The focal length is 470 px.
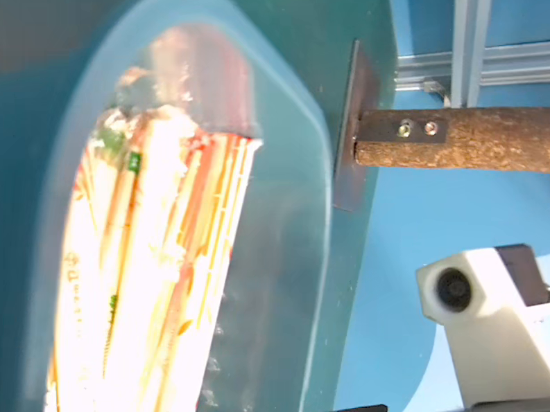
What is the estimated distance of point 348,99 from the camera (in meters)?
0.466

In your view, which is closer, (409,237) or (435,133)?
(435,133)

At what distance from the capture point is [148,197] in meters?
0.138

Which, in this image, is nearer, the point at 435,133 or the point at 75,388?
the point at 75,388

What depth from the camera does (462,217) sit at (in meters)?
0.692

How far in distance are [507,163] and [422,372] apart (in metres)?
0.302

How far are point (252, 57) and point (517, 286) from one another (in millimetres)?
186

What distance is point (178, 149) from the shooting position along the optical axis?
0.149m

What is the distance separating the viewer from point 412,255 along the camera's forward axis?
2.259ft

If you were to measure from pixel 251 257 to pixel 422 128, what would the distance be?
13.21 inches

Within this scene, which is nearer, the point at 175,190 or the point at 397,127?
the point at 175,190

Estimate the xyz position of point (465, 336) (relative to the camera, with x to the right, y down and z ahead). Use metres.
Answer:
(0.085, 0.060, 0.254)

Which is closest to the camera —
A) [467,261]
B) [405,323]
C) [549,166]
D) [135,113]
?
[135,113]

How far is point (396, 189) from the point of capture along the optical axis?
0.700 metres

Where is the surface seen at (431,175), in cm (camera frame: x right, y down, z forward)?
(18.7, -3.2, 70.1)

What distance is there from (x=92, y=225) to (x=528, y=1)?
2.124 feet

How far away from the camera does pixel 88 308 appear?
0.382ft

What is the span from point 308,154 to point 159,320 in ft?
0.235

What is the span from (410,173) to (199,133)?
0.580m

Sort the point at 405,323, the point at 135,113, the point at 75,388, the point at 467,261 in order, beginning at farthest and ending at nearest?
the point at 405,323 > the point at 467,261 > the point at 135,113 > the point at 75,388

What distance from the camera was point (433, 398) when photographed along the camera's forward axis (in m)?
0.664

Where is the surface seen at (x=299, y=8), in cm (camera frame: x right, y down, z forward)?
(1.0, -11.4, 32.2)

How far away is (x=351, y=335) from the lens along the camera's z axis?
67.2 centimetres
